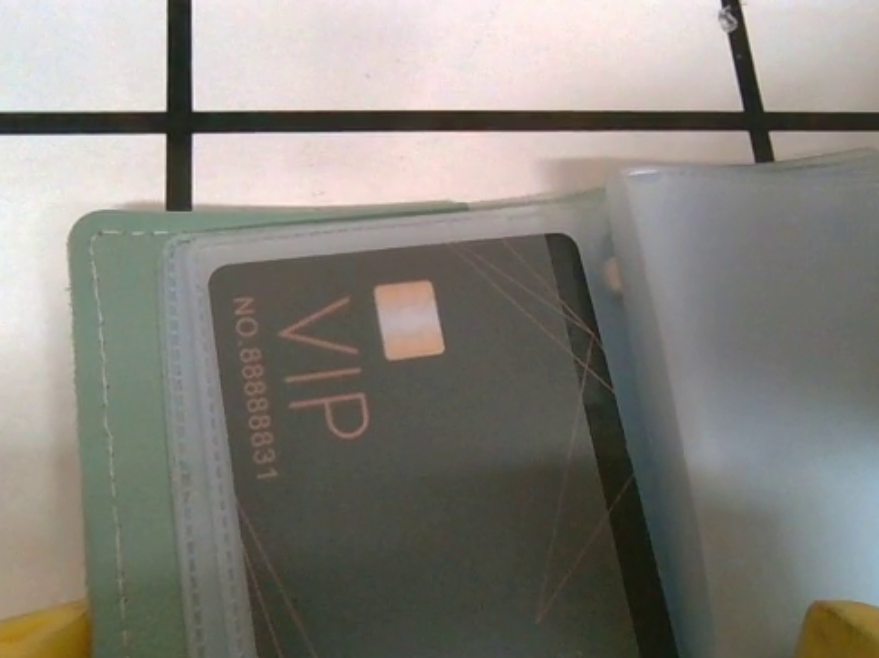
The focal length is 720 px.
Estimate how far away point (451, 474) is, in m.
0.096
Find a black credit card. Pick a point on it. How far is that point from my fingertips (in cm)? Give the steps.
Where the fingertips would meet: at (464, 635), depth ≈ 9.4 cm
Black credit card: at (463, 628), depth ≈ 9.1 cm
Forward = object depth − fingertip depth = 9.1 − 9.4 = -0.3 cm
Right of the fingertips ≈ 0.0 cm
Down from the fingertips ≈ -0.2 cm
Total distance = √(forward² + right² + down²) = √((-0.3)² + 0.0² + (-0.2)²) = 0.4 cm
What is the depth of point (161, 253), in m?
0.099
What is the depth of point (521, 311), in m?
0.103
